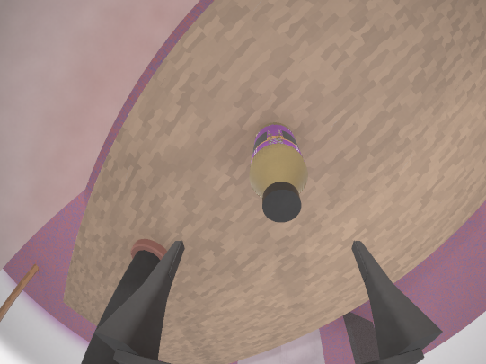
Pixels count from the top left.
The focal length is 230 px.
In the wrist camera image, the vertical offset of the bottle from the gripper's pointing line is 0.012 m up.
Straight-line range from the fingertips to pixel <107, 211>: 0.418 m.
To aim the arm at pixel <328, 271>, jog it 0.124 m to the right and 0.294 m down.
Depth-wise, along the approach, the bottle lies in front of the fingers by 0.075 m.
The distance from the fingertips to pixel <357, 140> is 0.262 m.
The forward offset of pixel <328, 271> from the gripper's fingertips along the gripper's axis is 0.207 m.
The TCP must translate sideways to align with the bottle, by 0.008 m to the right.
